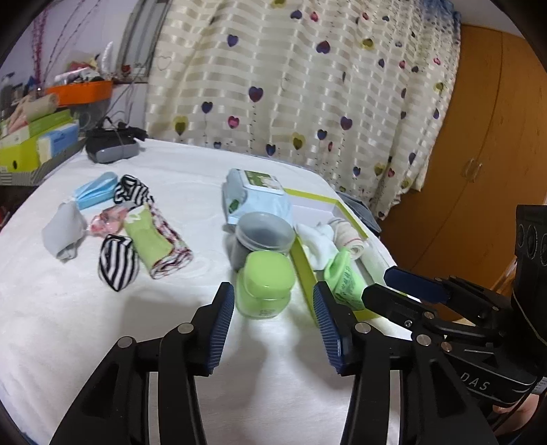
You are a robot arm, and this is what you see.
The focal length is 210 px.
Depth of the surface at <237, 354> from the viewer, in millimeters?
Maybe 168 millimeters.

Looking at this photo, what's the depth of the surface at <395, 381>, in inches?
It's roughly 6.6 inches from the lens.

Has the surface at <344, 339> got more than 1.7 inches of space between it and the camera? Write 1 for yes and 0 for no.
1

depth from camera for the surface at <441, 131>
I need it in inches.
Around 30.4 inches.

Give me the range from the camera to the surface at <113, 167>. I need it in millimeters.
365 millimeters or so.

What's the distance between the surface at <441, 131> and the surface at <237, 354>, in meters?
approx 1.246 meters

